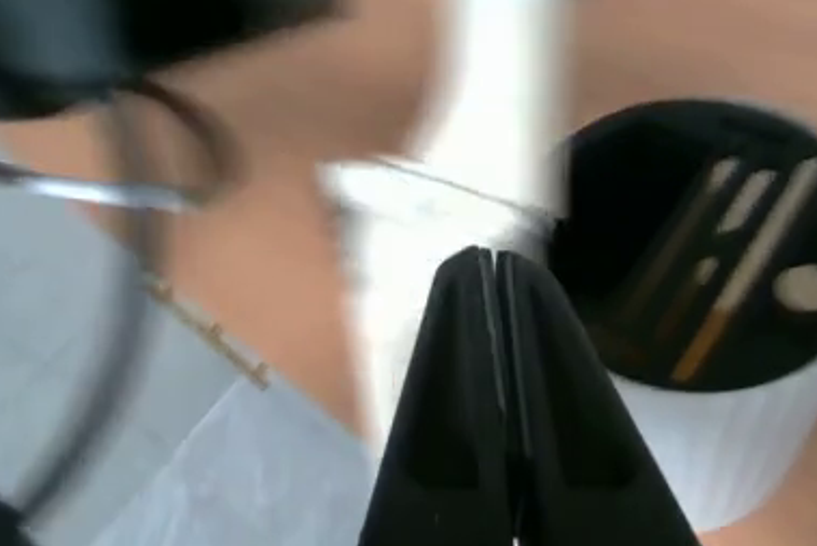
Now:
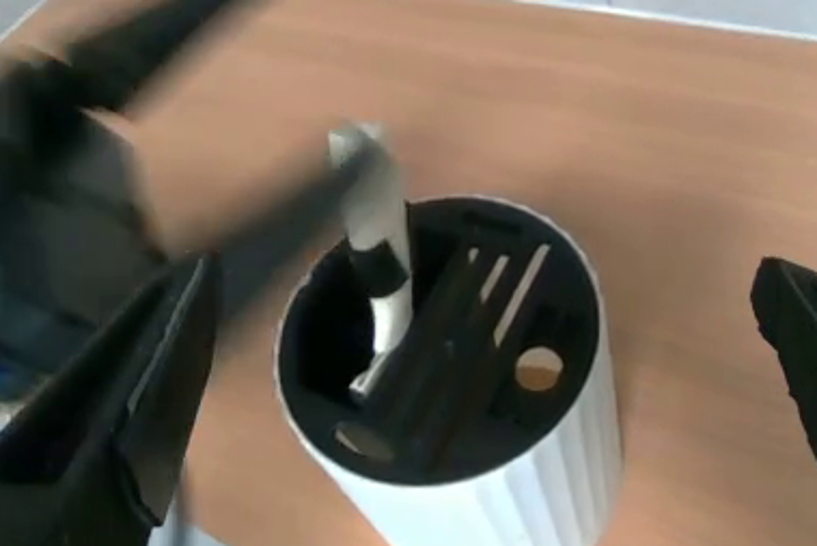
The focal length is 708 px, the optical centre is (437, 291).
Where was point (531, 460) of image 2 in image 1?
[769, 395]
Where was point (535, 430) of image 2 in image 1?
[781, 363]
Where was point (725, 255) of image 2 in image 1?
out of view
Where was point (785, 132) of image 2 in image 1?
out of view
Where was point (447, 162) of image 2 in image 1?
[623, 89]
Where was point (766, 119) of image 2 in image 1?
out of view
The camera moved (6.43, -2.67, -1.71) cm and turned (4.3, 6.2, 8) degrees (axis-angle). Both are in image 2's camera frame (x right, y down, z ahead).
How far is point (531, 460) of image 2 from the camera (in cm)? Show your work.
In image 1: (769, 395)
Lens distortion: small
Corrected for the turn = (769, 395) rotated by (-4.3, -6.2, -8) degrees = (697, 403)
Disparity in x = 697 - 531 = 166 px
Pixels from centre = 697 - 437 = 260 px
Depth = (focal length * move right - pixels from centre * move ahead) / disparity = (708 * 6.43 - 260 * (-1.71)) / 166 = (4552.44 - (-444.6)) / 166 = 4997.04 / 166 = 30.1 cm
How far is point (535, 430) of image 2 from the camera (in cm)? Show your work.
In image 1: (781, 363)
Lens distortion: small
Corrected for the turn = (781, 363) rotated by (-4.3, -6.2, -8) degrees = (703, 371)
Disparity in x = 703 - 535 = 168 px
Pixels from centre = 703 - 437 = 266 px
Depth = (focal length * move right - pixels from centre * move ahead) / disparity = (708 * 6.43 - 266 * (-1.71)) / 168 = (4552.44 - (-454.86)) / 168 = 5007.3 / 168 = 29.8 cm
